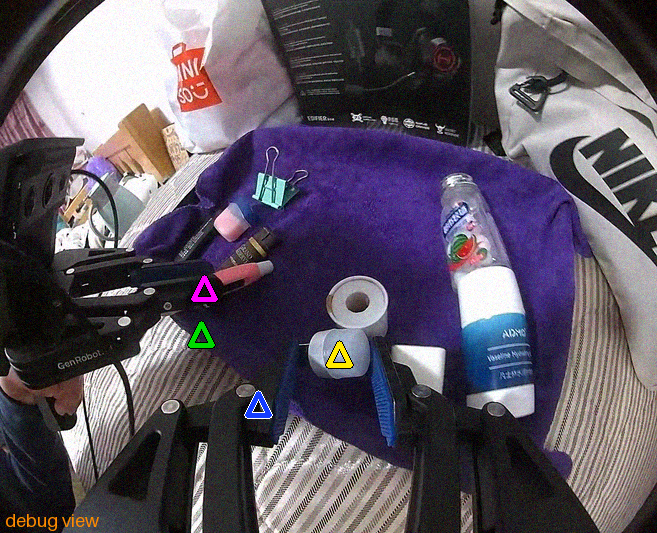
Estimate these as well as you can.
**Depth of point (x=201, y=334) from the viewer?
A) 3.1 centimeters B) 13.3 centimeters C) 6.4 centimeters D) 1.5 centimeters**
B

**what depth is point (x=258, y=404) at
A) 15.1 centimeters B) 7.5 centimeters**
B

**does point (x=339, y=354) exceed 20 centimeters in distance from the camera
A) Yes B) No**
B

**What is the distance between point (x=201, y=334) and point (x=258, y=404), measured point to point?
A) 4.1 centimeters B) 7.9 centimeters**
B

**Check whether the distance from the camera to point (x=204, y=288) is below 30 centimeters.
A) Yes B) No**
A

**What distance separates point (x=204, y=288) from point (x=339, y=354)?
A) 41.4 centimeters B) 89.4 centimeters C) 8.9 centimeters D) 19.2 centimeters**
C

